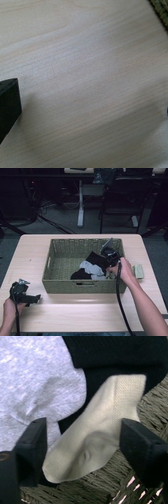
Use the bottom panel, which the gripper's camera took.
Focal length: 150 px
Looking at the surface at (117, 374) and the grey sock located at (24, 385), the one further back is the surface at (117, 374).
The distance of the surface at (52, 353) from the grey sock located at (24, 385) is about 36 millimeters.
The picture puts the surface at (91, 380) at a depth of 136 millimeters.
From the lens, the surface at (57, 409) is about 131 millimeters away.
